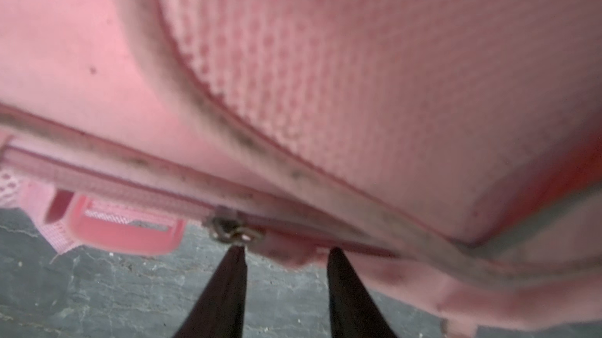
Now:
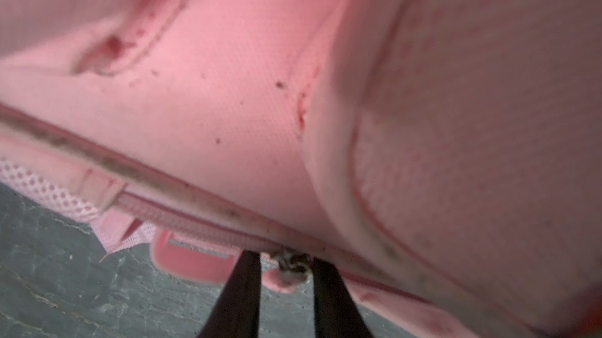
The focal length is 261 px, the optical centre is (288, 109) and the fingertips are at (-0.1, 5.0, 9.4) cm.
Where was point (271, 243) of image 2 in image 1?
[200, 206]
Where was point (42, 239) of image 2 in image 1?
out of view
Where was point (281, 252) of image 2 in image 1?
[214, 215]
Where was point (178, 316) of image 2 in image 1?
[144, 310]
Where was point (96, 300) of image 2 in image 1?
[54, 306]
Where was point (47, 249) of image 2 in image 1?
out of view
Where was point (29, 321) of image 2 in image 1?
out of view
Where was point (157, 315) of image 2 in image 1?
[122, 312]
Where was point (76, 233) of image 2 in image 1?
[23, 238]
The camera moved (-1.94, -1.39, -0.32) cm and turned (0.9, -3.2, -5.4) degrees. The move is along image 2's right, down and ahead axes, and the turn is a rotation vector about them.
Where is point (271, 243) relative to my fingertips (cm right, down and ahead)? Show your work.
Match in image 1: (200, 206)
Lens distortion: small
With the camera's turn undone = (200, 206) rotated by (-0.9, 3.2, 5.4) degrees = (207, 201)
Shift in x = 207 - 271 = -64 px
Pixels from centre = 207 - 288 = -81 px
Depth = (focal length × move right - pixels from centre × move ahead) / shift = (261 × (-1.94) - (-81) × (-0.32)) / (-64) = (-506.34 - 25.92) / (-64) = -532.26 / (-64) = 8.3 cm
Right of the camera ≈ -0.5 cm
Down from the camera ≈ 4.0 cm
From the fingertips = (right, down, depth) - fingertips = (-0.5, 4.0, 8.3) - (-0.1, 5.0, 9.4) = (-0.4, -1.0, -1.1) cm
Between the fingers? maybe
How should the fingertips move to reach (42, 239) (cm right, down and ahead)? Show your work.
Match in image 1: out of view, so can't triangulate
Estimated depth ≈ 15.8 cm
Right of the camera ≈ -14.9 cm
Down from the camera ≈ 7.3 cm
From the fingertips = (right, down, depth) - fingertips = (-14.9, 7.3, 15.8) - (-0.1, 5.0, 9.4) = (-14.8, 2.3, 6.4) cm
Between the fingers? no
